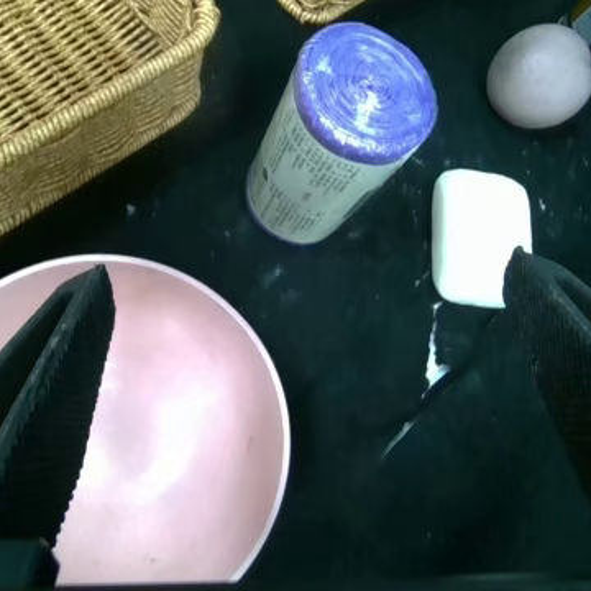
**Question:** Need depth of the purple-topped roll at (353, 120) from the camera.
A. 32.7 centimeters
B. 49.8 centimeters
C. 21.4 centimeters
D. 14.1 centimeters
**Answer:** C.

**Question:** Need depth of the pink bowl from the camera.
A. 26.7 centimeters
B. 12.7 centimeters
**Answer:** A.

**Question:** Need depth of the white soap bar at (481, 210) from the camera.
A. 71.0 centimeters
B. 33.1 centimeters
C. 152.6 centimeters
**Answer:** B.

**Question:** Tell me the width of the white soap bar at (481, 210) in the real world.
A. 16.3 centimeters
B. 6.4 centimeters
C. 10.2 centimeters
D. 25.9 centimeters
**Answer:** B.

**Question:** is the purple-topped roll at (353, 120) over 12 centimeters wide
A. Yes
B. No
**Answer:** B.

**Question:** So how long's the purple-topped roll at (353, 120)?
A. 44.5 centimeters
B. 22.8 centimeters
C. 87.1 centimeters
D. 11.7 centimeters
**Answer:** D.

